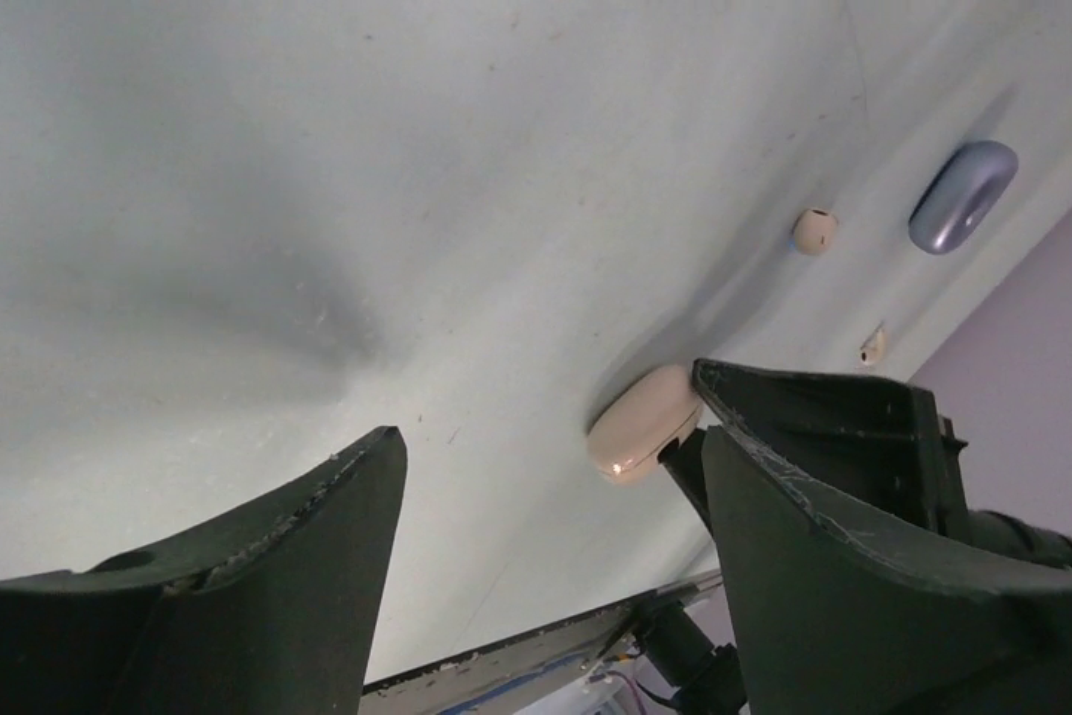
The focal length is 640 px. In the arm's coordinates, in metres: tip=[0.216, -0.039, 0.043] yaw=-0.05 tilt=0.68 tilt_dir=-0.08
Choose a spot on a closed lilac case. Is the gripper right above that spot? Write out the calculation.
Closed lilac case: pixel (965, 194)
Where the gripper would land: (466, 346)
Offset right in the image ≈ 0.287 m
Offset up in the image ≈ -0.075 m (measured in the arm's xy plane; from this camera angle, the point appears above the landing spot)
Image right, in the arm's axes = (cos(yaw), sin(yaw)) = (cos(-0.05), sin(-0.05)) = (0.999, -0.050)
Image up, in the arm's axes = (-sin(yaw), cos(yaw)) = (0.050, 0.999)
Move = offset right · image right + offset up · image up = 0.287 · (0.999, -0.050) + (-0.075) · (0.050, 0.999) = (0.283, -0.089) m
Goal = tip + move = (0.216, -0.039) + (0.283, -0.089) = (0.499, -0.128) m
Distance to move = √(0.283² + (-0.089)²) = 0.297 m
Lined up (within 0.02 m)? 0.297 ≥ 0.02, so no
